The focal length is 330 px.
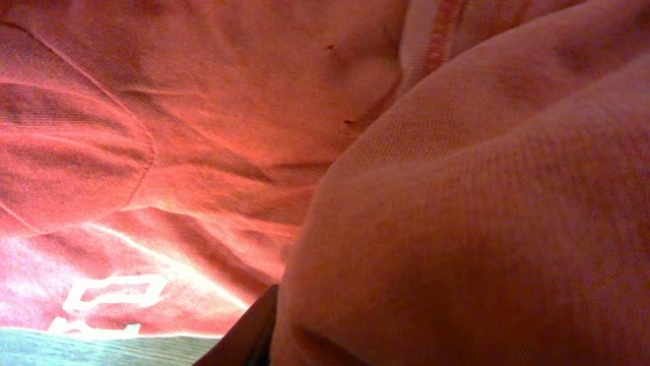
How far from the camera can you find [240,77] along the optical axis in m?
0.145

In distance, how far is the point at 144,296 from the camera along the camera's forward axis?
197 mm

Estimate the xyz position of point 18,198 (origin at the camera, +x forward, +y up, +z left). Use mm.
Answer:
(161, -8, 149)

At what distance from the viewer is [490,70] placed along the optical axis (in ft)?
0.368

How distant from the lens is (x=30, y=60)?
13.7 cm

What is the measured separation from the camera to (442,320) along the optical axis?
0.231 feet

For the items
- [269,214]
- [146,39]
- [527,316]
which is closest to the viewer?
[527,316]

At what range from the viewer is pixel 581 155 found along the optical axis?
0.258 ft

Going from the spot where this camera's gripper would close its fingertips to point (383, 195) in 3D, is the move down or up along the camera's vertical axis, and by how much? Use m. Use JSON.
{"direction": "up", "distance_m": 0.031}

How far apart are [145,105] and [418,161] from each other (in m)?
0.125

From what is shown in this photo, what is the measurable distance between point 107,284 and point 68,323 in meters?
0.032

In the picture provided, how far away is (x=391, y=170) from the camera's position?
8.8 centimetres

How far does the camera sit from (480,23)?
14.7 centimetres

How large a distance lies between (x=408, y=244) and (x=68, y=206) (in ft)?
0.573

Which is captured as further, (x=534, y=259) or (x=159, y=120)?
(x=159, y=120)

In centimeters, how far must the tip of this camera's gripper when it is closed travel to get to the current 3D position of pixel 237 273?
11.4

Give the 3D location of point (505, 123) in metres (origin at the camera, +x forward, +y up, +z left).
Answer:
(0.100, 0.018, -0.056)

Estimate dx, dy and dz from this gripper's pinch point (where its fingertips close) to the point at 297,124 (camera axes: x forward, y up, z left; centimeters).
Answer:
(6.3, 6.2, 1.2)

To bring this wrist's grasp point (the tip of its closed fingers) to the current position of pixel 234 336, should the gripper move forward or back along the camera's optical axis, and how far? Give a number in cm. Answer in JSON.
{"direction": "back", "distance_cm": 3.1}

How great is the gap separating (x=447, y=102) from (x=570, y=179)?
4.0 centimetres

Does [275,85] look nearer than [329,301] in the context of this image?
No

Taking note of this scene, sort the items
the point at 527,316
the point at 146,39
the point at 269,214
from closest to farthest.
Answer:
1. the point at 527,316
2. the point at 146,39
3. the point at 269,214

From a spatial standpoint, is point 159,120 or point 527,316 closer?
point 527,316

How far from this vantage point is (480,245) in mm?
71

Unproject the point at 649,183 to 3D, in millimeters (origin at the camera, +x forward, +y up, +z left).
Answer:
(76, 0, -76)

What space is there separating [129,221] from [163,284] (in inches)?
1.71

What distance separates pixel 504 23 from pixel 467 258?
0.416 feet
